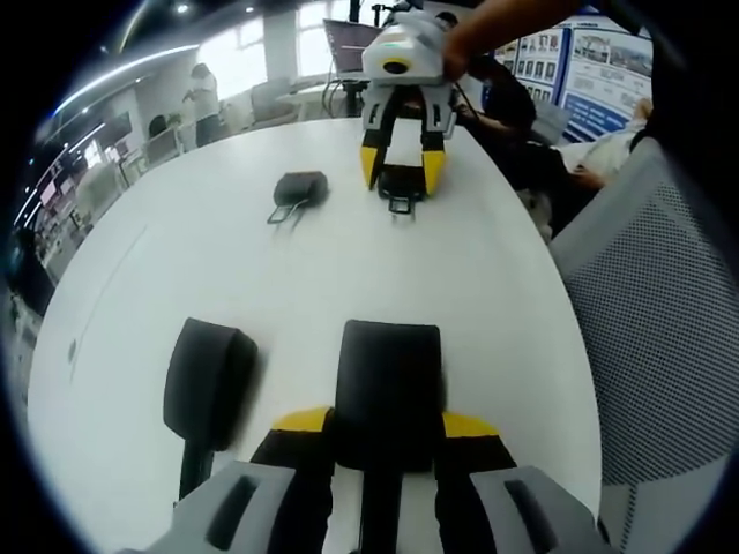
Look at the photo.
Looking at pixel <253, 236> and pixel <335, 181>, the one further back is pixel <335, 181>.
The estimated depth of pixel <521, 234> from the camera is 8.9 inches.
Measured point to point, pixel <521, 234> and pixel <359, 364> are 8.8 inches apart.
Comparing pixel <359, 364> with pixel <476, 349>, the object at greater depth is pixel <476, 349>.
The distance from the camera to pixel <348, 212> comes out to 9.3 inches.
In camera coordinates, pixel <307, 217> has a depth of 9.1 inches.
